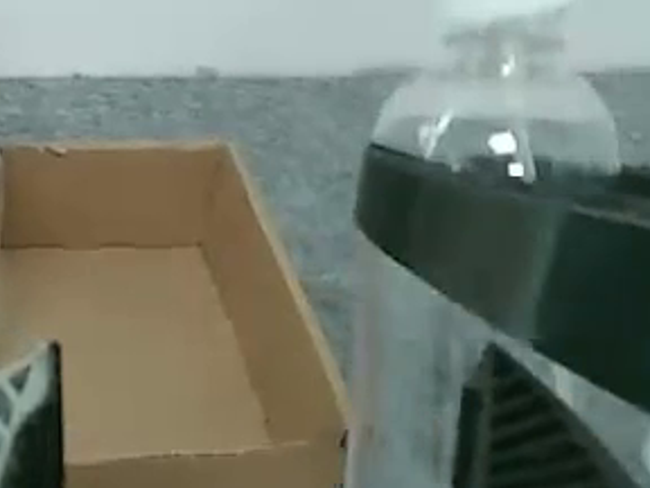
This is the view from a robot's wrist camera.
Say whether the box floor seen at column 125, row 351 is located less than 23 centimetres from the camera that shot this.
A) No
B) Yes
A) No
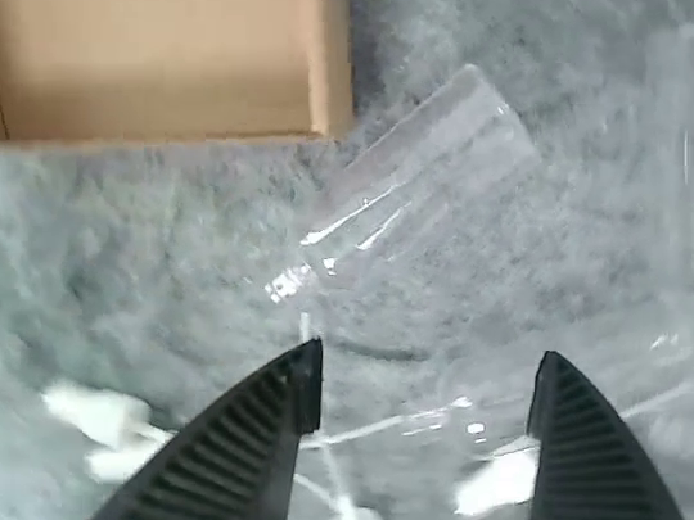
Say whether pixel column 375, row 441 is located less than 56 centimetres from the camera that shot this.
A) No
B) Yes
B) Yes
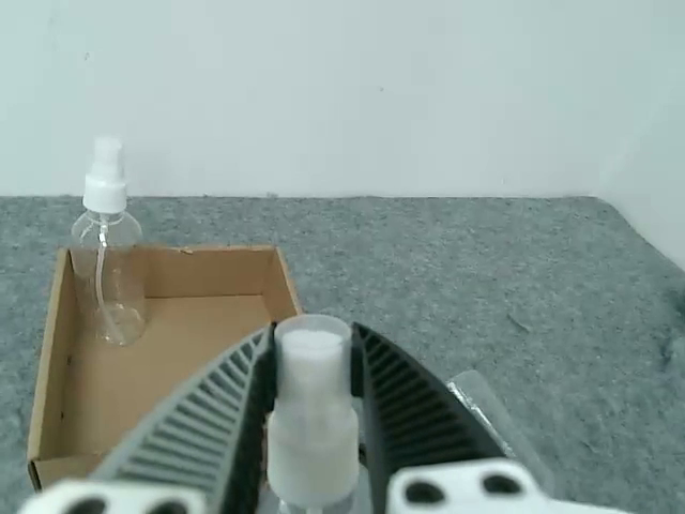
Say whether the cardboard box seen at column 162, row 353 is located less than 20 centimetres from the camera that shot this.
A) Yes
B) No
B) No
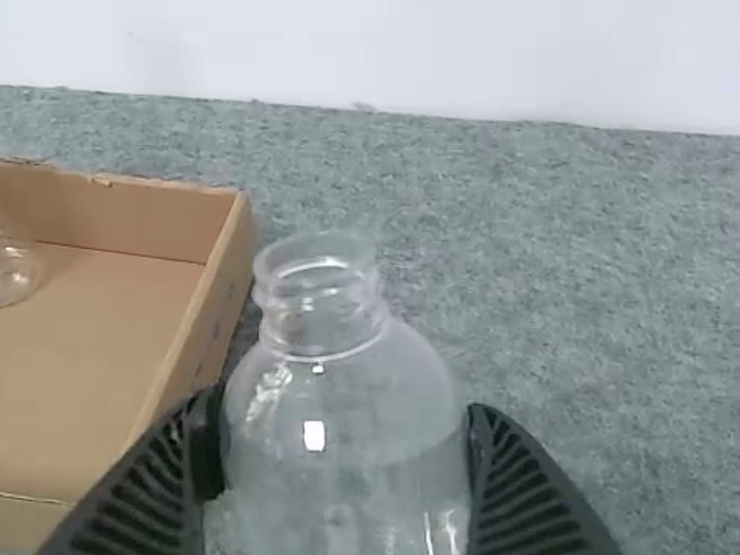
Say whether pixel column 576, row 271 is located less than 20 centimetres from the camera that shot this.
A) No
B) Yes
A) No
